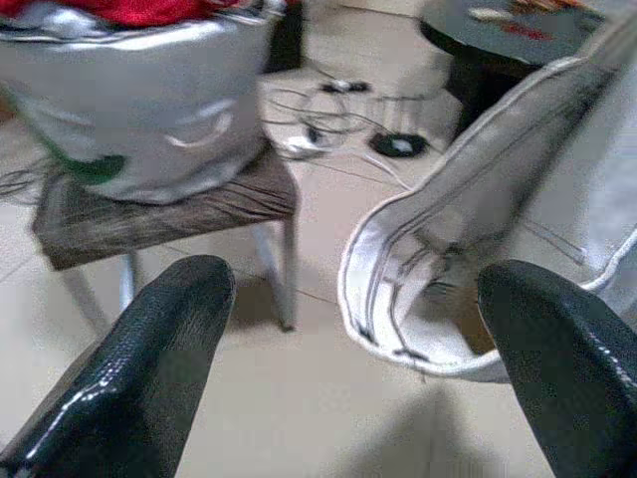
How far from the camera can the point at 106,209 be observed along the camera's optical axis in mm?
604

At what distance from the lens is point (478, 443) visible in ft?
2.695

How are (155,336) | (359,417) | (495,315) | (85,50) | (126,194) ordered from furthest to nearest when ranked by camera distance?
(359,417) > (126,194) > (85,50) > (495,315) > (155,336)

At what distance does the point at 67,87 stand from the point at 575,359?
0.547 m

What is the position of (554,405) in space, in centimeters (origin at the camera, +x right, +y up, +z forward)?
(4.3, -3.0, 7.4)

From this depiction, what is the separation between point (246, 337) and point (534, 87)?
2.746 feet

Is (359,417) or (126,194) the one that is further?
(359,417)

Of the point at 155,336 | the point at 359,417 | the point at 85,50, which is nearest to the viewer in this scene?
the point at 155,336

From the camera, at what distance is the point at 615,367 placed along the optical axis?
2.38 inches

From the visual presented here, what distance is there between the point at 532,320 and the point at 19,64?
0.541 m

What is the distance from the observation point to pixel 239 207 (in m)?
0.650

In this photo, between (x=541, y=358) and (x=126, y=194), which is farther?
(x=126, y=194)

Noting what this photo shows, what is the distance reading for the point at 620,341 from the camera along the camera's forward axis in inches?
2.52

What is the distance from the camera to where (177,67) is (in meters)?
0.481

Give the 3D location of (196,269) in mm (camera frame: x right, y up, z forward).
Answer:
(-26, -6, 85)

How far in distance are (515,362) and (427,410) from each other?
2.820 feet

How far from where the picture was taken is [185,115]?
537mm

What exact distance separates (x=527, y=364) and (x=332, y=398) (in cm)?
83.4

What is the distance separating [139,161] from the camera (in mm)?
563

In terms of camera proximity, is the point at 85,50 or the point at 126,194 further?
the point at 126,194

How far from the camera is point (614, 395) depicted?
60mm

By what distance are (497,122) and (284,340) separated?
0.795m

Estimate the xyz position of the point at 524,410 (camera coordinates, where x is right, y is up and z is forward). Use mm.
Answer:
(42, -36, 84)
